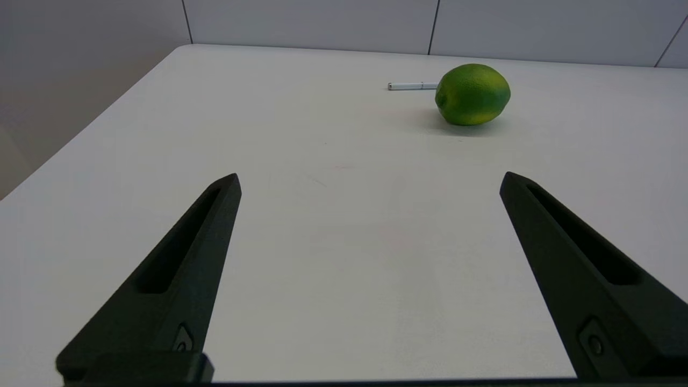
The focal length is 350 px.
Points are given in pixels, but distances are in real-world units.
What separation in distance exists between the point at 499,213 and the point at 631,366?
241 mm

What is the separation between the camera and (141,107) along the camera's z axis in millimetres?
408

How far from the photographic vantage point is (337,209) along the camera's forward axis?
0.951 feet

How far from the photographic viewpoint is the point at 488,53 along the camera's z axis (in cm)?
59.5

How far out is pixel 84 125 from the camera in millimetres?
683

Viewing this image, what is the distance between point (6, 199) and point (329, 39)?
47.1cm

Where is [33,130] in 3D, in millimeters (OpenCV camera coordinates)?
(-637, -136, 692)

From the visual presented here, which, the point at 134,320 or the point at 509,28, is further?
the point at 509,28

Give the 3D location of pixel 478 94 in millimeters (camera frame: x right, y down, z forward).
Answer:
(137, -110, 367)

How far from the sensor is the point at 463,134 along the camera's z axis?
1.291 feet

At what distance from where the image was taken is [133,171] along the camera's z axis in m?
0.32

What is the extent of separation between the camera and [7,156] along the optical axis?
0.73 metres

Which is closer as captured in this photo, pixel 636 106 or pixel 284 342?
pixel 284 342

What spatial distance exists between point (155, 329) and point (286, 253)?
0.19 metres

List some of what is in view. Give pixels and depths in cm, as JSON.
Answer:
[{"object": "lime", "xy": [472, 93], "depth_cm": 36.7}, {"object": "white bench", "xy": [300, 177], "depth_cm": 32.0}, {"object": "pen", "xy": [410, 86], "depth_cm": 48.0}]

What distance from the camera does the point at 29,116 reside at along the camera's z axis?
2.205 ft

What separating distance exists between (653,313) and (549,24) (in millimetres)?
646

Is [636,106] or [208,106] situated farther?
[636,106]
